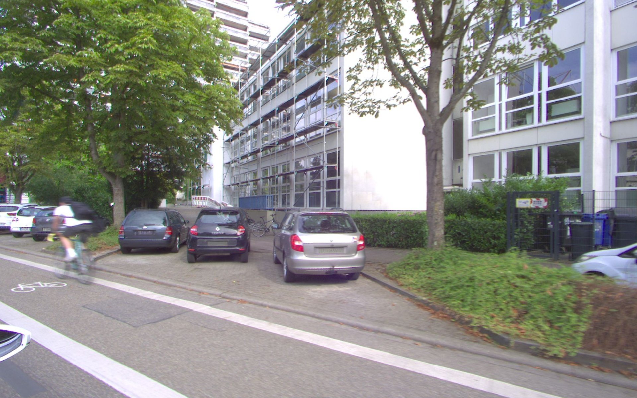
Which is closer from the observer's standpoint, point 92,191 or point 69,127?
point 69,127

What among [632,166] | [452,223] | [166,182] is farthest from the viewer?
[166,182]

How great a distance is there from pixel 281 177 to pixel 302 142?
120 inches

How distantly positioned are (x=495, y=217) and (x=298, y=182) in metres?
11.5

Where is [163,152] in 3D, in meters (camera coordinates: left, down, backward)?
(9.06, -2.98, -18.97)

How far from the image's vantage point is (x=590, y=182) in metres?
13.0

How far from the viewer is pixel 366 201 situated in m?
16.0

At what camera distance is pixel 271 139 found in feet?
75.0

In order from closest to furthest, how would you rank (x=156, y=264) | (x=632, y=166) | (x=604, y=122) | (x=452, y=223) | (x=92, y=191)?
(x=156, y=264) → (x=452, y=223) → (x=604, y=122) → (x=632, y=166) → (x=92, y=191)

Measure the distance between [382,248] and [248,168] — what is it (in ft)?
49.8

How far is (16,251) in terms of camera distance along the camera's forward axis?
1100 cm

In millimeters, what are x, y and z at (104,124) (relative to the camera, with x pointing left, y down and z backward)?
(10434, -3794, -15868)

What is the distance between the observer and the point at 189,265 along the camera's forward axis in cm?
860

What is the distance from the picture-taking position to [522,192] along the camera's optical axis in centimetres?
1053

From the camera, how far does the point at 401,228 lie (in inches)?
452

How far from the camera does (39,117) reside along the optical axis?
590 inches

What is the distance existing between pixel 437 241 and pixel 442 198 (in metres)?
0.89

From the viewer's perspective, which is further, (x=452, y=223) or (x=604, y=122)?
(x=604, y=122)

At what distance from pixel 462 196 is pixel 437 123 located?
5.65 metres

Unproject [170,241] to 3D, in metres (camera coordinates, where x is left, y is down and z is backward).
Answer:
(4.70, 1.13, -10.32)

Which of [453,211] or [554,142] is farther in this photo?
[554,142]

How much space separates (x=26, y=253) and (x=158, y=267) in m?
6.07

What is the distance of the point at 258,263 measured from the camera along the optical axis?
9.10 metres
